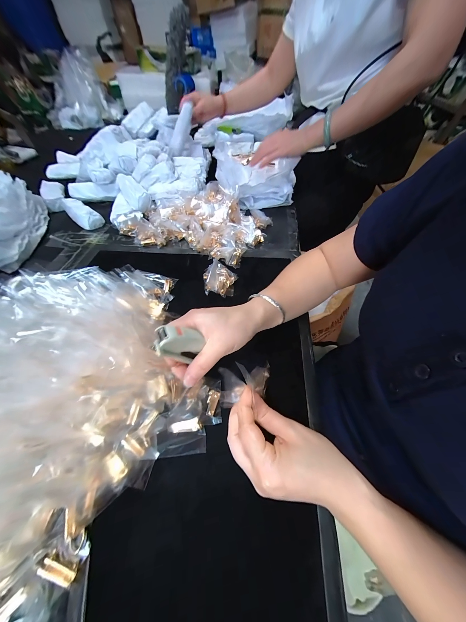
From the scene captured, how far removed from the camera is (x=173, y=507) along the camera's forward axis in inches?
8.59

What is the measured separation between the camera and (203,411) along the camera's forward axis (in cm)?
25.7

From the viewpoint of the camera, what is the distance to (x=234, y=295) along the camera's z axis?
1.270 feet

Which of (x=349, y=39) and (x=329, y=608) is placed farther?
(x=349, y=39)

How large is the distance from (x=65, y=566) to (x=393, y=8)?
0.93 metres

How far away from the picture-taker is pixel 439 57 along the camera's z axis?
0.34 meters

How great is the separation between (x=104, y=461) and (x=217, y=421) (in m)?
0.13

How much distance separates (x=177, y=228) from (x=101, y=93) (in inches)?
50.72

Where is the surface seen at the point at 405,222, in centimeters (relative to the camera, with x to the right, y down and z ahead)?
(17.6, -9.1, 20.3)

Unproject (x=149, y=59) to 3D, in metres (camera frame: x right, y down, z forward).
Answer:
(-0.424, -1.281, 1.013)

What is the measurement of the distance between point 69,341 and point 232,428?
250mm

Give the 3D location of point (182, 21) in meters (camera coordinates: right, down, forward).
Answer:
(-0.216, -1.247, 0.859)

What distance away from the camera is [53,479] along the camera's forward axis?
0.21 metres

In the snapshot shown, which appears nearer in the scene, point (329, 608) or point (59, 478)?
point (329, 608)

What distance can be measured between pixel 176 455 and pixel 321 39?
853 millimetres

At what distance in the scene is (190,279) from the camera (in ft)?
1.33

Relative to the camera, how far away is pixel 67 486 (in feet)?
0.68

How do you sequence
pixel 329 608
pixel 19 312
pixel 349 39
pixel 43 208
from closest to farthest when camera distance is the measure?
1. pixel 329 608
2. pixel 19 312
3. pixel 349 39
4. pixel 43 208

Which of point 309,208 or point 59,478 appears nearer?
point 59,478

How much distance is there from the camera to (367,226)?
254 mm

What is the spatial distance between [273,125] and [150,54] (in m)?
0.82

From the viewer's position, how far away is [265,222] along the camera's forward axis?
0.50 m

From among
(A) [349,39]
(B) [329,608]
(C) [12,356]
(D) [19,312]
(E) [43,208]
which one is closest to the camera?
(B) [329,608]
